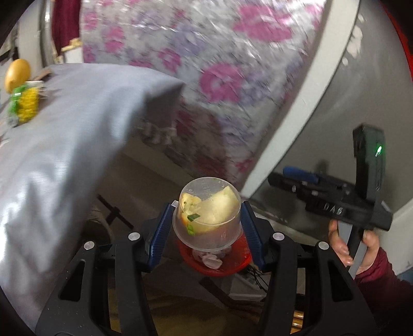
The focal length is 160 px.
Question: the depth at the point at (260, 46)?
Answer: 21.8cm

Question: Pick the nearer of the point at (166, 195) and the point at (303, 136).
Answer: the point at (303, 136)

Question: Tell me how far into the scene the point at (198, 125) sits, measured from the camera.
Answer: 42.7cm

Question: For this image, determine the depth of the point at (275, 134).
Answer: 41.1cm

